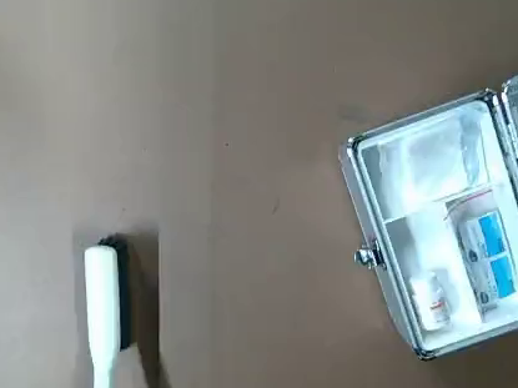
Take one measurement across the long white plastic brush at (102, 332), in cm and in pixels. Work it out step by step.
True span ~ 4.2 cm
Endpoints: (87, 333), (120, 332)
Span in pixels = sqrt((120 - 87)**2 + (333 - 332)**2) = 33 px
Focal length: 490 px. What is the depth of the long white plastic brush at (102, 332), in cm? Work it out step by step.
Distance from the camera = focal length * true span / span in pixels = 490 * 4.2 / 33 = 62.4 cm
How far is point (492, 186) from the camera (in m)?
0.52
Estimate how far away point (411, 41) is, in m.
0.59
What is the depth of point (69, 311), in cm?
63.0
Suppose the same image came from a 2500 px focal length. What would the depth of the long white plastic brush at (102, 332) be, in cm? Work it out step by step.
Distance from the camera = focal length * true span / span in pixels = 2500 * 4.2 / 33 = 318.2 cm
